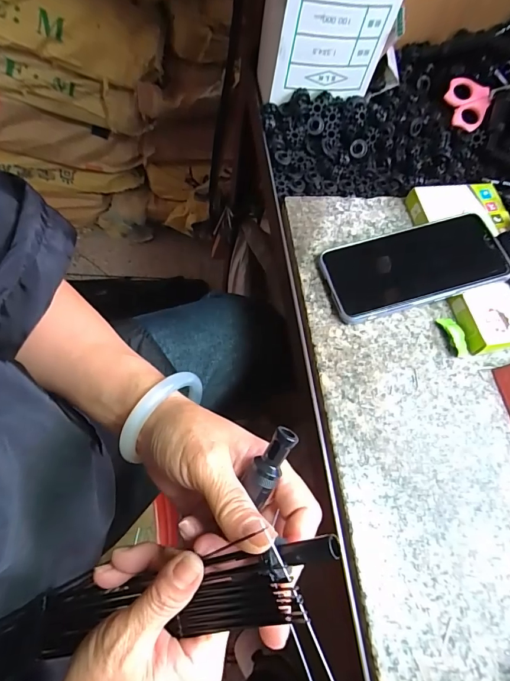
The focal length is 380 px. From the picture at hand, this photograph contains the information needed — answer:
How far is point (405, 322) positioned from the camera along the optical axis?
34.3 centimetres

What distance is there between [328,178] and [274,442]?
334 mm

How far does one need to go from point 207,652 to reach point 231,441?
4.14 inches

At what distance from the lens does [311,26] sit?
0.387 meters

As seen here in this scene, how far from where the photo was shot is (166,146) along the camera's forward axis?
1118mm

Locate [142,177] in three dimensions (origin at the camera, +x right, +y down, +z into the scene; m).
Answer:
(-0.344, -0.497, 1.205)

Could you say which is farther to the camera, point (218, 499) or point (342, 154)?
point (342, 154)

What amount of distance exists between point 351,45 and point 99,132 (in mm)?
866

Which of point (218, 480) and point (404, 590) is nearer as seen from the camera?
point (218, 480)

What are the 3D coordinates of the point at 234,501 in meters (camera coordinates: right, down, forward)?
(-0.010, 0.081, 0.189)

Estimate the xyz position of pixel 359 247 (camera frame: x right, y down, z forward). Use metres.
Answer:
(0.095, -0.085, 0.355)

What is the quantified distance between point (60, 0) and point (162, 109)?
9.61 inches

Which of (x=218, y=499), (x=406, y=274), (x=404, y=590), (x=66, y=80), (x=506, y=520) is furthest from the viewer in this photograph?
(x=66, y=80)

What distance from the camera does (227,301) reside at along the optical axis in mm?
479

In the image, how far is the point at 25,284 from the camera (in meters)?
0.261

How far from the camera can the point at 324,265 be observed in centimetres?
34.9

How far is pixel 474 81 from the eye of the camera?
1.539ft

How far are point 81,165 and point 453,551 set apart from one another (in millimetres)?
1252

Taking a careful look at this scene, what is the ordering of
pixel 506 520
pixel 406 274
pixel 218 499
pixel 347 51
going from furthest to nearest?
pixel 347 51, pixel 406 274, pixel 506 520, pixel 218 499

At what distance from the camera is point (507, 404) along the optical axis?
1.041ft

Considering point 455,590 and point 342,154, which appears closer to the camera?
point 455,590

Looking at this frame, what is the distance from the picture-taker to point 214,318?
0.454 m

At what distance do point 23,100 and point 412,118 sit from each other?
941mm
